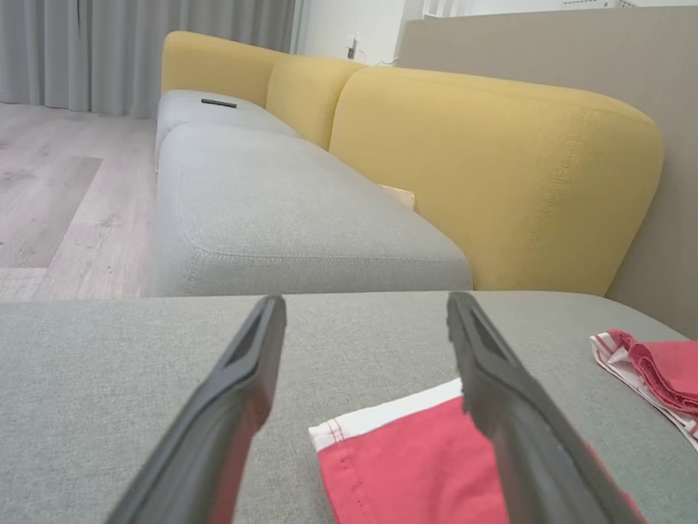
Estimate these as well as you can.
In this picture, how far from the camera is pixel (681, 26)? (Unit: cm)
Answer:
About 79.5 cm.
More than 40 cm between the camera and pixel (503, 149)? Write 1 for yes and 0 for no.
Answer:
1
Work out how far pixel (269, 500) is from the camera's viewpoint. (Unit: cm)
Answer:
22.6 cm, roughly.
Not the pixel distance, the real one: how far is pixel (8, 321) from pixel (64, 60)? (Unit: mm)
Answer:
Around 3505 mm.
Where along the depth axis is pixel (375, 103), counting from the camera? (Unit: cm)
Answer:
Maybe 135.3 cm.
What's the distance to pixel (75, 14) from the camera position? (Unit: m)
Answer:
That's 2.909 m.
